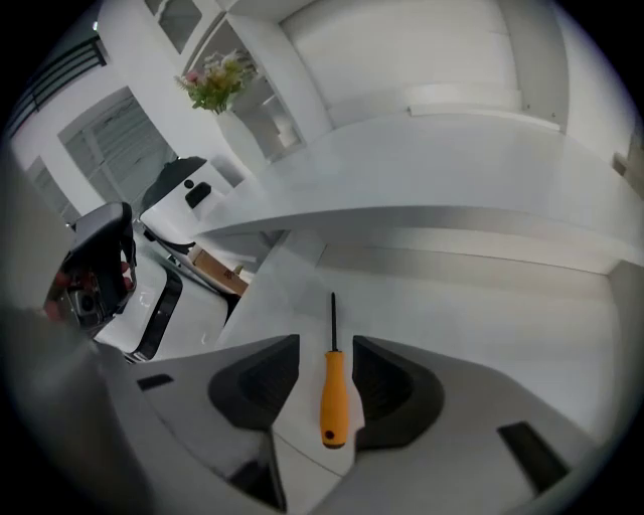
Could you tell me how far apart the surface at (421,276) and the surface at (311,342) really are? 0.161 m.
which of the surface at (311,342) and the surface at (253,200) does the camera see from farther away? The surface at (253,200).
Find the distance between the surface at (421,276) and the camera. 0.171 m.
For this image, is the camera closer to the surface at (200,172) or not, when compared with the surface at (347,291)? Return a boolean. False
